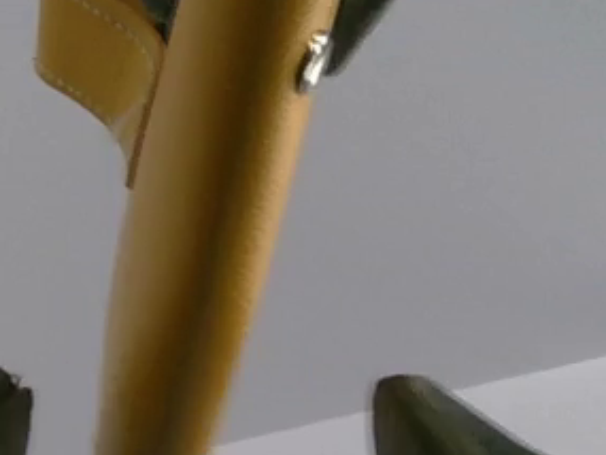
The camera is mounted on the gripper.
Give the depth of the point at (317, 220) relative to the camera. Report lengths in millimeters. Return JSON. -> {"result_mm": 781}
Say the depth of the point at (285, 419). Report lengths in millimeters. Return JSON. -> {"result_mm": 891}
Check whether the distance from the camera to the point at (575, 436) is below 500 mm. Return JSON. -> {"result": false}
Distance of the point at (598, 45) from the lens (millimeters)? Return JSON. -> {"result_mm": 758}
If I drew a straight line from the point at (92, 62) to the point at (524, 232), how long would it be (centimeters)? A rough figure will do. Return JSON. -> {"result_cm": 75}
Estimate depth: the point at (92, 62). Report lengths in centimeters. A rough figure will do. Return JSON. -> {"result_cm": 12}
